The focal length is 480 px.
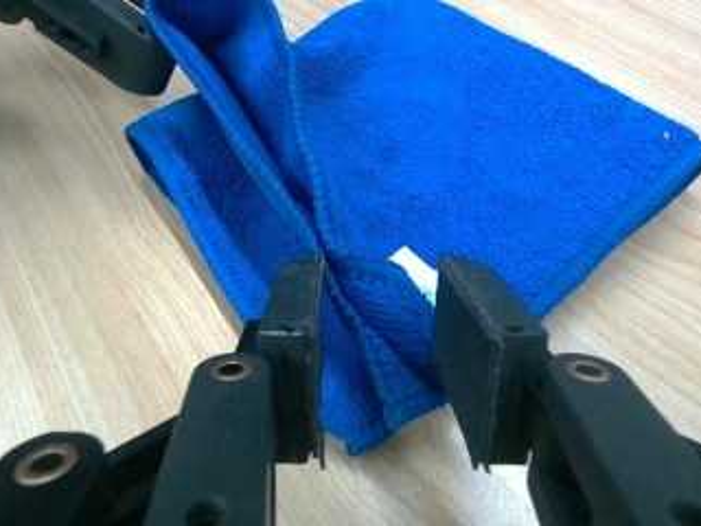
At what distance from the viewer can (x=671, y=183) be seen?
140mm

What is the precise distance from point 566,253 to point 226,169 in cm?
11.1

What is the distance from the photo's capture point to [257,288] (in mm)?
135

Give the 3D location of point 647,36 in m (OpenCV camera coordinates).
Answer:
(0.129, -0.099, 0.209)

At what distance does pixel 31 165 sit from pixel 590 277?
0.726 ft

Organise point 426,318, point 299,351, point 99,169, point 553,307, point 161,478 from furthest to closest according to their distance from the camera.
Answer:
point 99,169 → point 553,307 → point 426,318 → point 299,351 → point 161,478

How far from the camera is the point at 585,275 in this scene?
13.6cm

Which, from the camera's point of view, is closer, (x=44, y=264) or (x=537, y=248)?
(x=537, y=248)

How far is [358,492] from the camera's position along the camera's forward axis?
122 millimetres

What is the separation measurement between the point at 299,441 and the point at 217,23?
0.127 metres

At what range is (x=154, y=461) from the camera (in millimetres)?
62

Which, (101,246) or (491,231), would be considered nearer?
(491,231)

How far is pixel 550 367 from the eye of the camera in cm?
6.8

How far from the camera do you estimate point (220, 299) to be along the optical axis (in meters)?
0.155

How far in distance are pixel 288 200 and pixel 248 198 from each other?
0.039m

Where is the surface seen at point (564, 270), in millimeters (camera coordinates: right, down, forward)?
(60, 2, 135)

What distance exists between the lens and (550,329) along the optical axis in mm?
141

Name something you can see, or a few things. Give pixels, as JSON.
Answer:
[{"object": "white tag", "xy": [412, 268]}]
